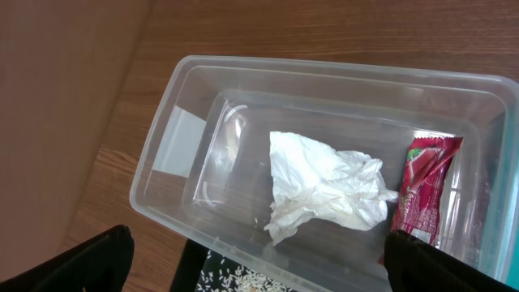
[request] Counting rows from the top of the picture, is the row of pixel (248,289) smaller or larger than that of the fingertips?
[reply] Larger.
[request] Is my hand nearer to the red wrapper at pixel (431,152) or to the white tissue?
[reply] The white tissue.
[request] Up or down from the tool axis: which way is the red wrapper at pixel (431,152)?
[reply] Down.
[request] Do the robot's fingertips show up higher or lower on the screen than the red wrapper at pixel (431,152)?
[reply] Lower.
